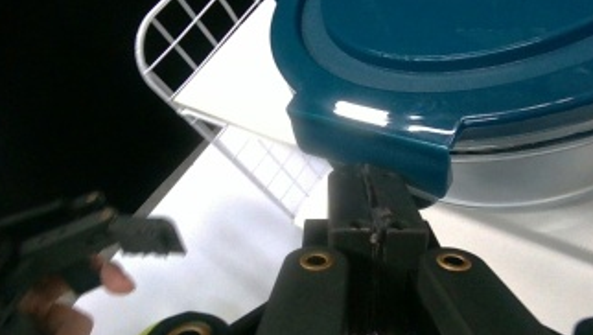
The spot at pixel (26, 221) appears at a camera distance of 23 cm.
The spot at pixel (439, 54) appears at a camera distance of 12 cm.
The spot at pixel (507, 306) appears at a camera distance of 6 cm.
